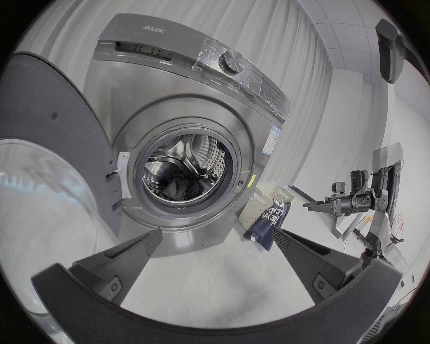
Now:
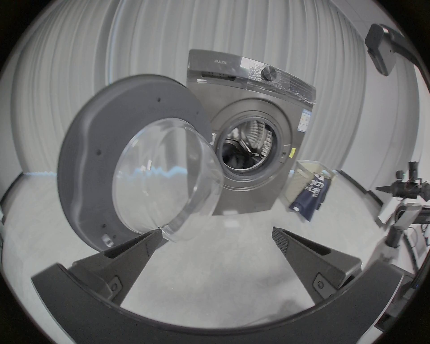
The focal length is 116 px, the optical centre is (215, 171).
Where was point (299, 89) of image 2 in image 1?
[271, 95]
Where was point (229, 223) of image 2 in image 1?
[171, 266]
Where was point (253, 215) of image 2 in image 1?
[202, 251]
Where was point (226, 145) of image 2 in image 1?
[165, 165]
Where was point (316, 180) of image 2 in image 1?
[276, 208]
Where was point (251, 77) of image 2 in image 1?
[202, 60]
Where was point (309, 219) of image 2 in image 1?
[267, 248]
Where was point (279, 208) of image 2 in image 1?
[233, 238]
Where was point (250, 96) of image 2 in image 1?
[195, 91]
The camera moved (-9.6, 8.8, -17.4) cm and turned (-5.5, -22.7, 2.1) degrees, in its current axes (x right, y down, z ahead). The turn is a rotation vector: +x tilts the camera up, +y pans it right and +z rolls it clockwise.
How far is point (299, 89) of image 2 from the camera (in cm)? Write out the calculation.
Match in image 1: (271, 95)
Lens distortion: too large to triangulate
Depth: about 36.2 cm
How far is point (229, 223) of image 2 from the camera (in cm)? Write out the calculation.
Match in image 1: (171, 266)
Lens distortion: too large to triangulate
Depth: about 70.3 cm
